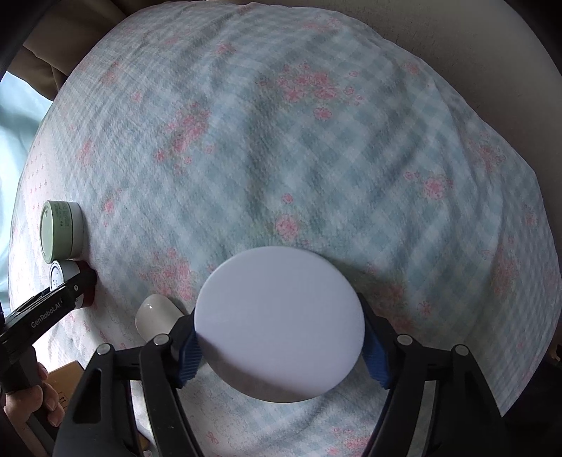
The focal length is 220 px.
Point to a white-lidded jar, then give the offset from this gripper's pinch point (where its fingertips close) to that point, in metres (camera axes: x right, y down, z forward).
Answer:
(280, 326), offset (-0.002, -0.005, -0.055)

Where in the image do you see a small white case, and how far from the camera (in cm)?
(154, 314), 12.7 cm

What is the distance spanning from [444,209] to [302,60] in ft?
0.482

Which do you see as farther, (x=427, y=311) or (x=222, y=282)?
(x=427, y=311)

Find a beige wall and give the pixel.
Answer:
(491,52)

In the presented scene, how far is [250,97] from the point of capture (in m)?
0.124

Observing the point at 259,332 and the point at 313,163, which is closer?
the point at 259,332

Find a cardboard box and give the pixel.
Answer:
[66, 380]

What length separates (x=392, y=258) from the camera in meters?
0.115

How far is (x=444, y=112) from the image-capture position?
0.355 feet

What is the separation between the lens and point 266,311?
7.5 cm

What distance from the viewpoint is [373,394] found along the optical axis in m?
0.112

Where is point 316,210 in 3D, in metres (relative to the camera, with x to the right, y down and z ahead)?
(0.020, -0.017, 0.122)

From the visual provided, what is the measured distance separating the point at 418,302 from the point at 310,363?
0.085 metres

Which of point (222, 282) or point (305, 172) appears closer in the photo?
point (222, 282)

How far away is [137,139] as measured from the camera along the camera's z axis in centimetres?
14.1

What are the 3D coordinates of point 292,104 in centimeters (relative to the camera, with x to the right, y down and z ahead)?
(0.7, -8.9, 12.2)

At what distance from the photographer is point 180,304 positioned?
138 millimetres

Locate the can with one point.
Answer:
[61, 276]

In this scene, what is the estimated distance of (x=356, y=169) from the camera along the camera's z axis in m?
0.118

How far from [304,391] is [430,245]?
10.9cm

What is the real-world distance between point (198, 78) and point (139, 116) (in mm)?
64
